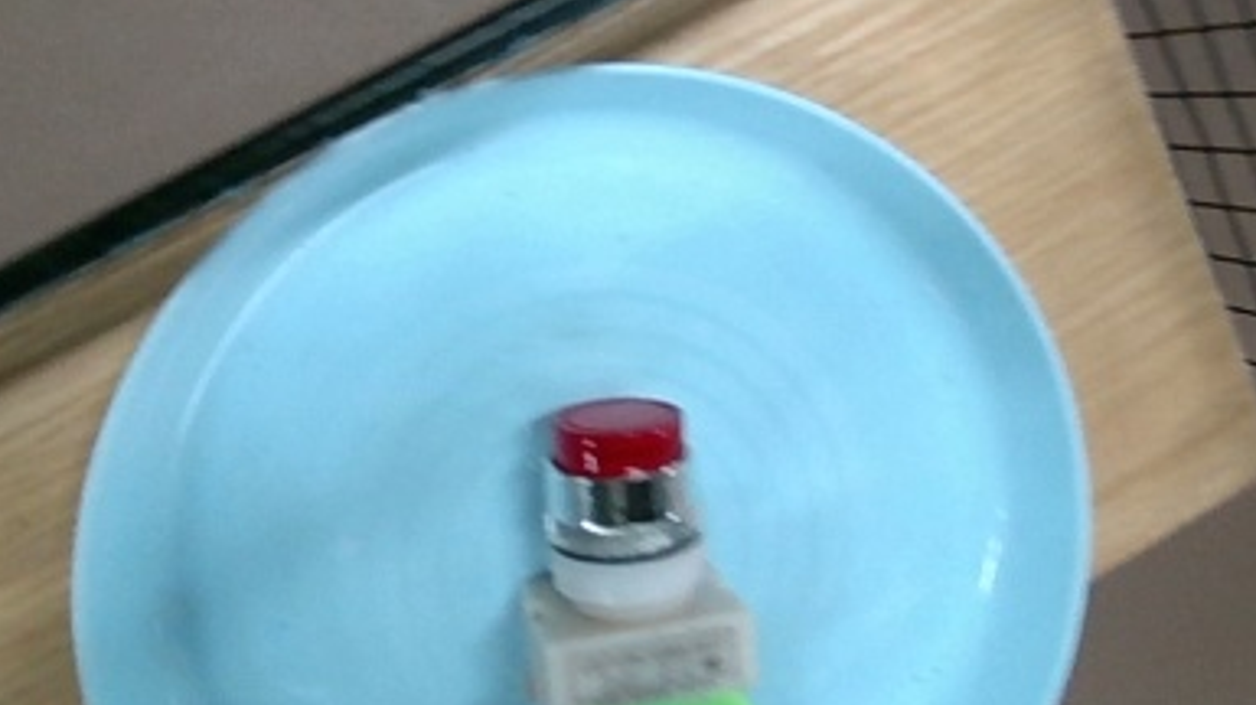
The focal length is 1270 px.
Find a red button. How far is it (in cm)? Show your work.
Location: (605, 438)
Opposite edges: (552, 438), (680, 438)
Apparent size = 680 − 552 = 128 px
Actual size ≈ 2.2 cm
Distance = focal length × actual size ÷ apparent size = 1270 × 2.2 ÷ 128 = 21.8 cm
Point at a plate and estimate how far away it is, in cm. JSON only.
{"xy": [308, 546], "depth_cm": 23.1}
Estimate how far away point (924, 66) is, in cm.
24.3
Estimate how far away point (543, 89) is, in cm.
21.4
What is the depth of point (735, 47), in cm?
23.5
